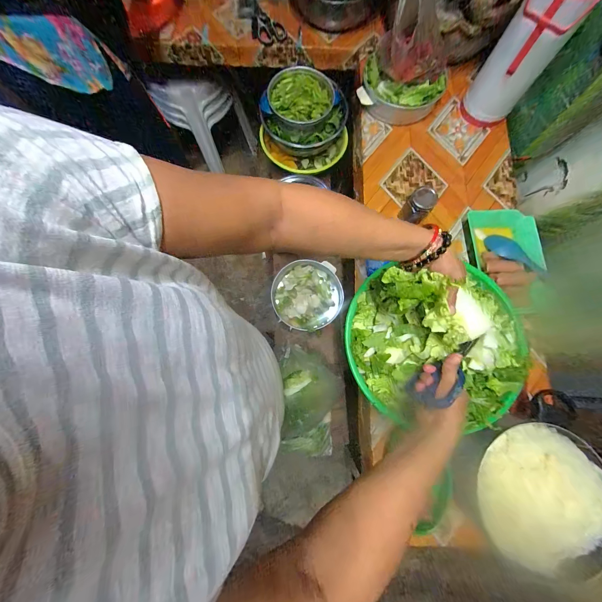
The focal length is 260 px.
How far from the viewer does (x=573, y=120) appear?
60.9 cm

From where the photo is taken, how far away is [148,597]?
0.438 feet

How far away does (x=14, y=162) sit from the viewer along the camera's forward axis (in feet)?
0.396

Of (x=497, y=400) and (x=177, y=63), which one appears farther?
(x=177, y=63)

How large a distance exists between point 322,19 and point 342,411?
124.7 centimetres

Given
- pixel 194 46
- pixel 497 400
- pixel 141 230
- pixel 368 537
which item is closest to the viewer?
pixel 141 230

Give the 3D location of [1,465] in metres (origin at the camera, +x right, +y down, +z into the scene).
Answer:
(-0.116, 0.064, 0.100)

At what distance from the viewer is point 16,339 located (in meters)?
0.117

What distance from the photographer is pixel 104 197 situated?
0.497ft

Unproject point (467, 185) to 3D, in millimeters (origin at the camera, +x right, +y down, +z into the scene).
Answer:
(463, -320, 714)

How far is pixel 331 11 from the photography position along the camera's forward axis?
0.799 m

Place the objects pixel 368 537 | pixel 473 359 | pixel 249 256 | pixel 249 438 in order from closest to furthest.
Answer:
pixel 249 438 < pixel 368 537 < pixel 473 359 < pixel 249 256

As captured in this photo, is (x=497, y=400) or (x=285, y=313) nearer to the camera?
(x=497, y=400)

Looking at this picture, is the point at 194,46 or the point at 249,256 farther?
the point at 249,256

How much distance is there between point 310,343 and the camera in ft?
2.965

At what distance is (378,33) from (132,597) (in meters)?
1.234

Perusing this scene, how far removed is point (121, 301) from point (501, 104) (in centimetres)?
99.9

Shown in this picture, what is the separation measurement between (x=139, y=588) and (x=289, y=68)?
1.166 meters

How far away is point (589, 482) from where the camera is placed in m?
0.440

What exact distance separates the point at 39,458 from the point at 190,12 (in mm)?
1325

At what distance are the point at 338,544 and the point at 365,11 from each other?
125.1 cm

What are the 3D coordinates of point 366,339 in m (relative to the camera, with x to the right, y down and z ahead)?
(0.122, 0.072, 0.477)

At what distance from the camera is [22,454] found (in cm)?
10.8
